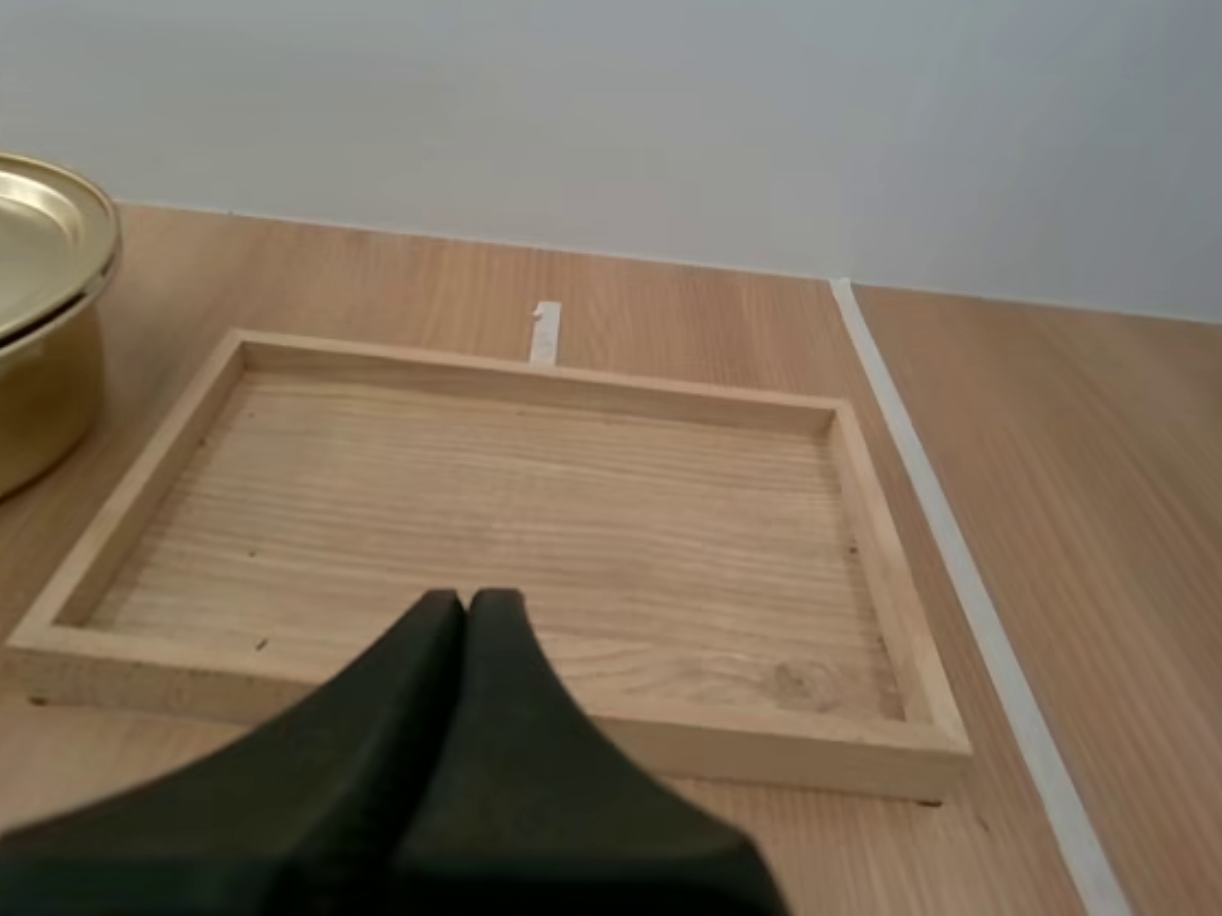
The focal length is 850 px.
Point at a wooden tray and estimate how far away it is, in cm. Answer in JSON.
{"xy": [696, 538], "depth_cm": 30.2}
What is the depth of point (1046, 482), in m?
0.360
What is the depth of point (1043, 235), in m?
0.466
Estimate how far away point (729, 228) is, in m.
0.473
